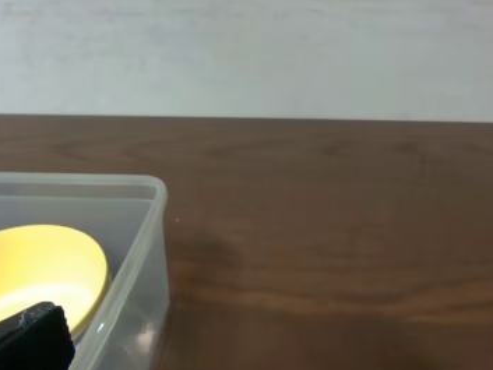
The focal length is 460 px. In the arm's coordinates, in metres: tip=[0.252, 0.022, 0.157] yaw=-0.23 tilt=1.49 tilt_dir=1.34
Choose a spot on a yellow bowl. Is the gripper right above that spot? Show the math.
Yellow bowl: pixel (30, 264)
Where the gripper would land: below the picture
Error right in the picture ≈ -0.171 m
Error up in the picture ≈ 0.163 m
Picture right, in the arm's axes = (cos(yaw), sin(yaw)) = (cos(-0.23), sin(-0.23)) = (0.974, -0.228)
Picture up, in the arm's axes = (-sin(yaw), cos(yaw)) = (0.228, 0.974)
Move = error right × picture right + error up × picture up = -0.171 × (0.974, -0.228) + 0.163 × (0.228, 0.974) = (-0.129, 0.198) m
Goal = tip + move = (0.252, 0.022) + (-0.129, 0.198) = (0.123, 0.220) m
Length of the move = √((-0.129)² + 0.198²) = 0.236 m
Lined up (within 0.02 m)? 0.236 ≥ 0.02, so no
